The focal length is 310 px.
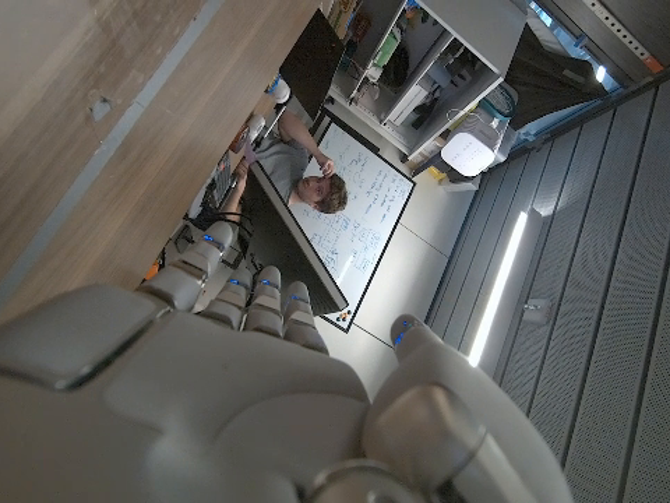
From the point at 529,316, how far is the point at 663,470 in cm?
77.8

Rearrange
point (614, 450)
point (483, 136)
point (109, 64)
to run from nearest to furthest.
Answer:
1. point (109, 64)
2. point (614, 450)
3. point (483, 136)

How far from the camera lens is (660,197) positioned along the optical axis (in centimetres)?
144.4

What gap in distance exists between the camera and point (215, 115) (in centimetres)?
39.5

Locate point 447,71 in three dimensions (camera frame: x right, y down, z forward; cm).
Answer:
(73.8, -109.1, 208.5)

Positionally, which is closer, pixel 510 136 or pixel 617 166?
pixel 617 166

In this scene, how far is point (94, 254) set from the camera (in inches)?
11.29

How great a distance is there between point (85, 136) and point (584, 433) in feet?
5.712

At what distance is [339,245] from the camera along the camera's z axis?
2.196 meters

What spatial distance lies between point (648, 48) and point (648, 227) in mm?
1025

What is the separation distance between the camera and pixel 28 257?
0.208m

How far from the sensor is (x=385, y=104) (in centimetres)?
248.5

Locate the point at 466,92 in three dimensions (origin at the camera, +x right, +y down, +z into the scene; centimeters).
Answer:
(82.8, -92.0, 199.2)

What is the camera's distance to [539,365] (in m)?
1.560

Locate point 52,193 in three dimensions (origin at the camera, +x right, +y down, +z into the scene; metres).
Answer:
(-0.185, -0.035, 0.199)

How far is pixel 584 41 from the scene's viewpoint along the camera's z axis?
1.933 m

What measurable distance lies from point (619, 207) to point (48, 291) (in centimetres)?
215.3

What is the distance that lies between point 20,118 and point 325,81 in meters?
0.752

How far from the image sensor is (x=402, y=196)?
2.404 m

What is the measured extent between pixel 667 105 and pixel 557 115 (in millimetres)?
680

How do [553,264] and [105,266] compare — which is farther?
[553,264]

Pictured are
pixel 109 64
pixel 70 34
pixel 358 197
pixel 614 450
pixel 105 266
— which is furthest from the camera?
pixel 358 197

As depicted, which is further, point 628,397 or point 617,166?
point 617,166
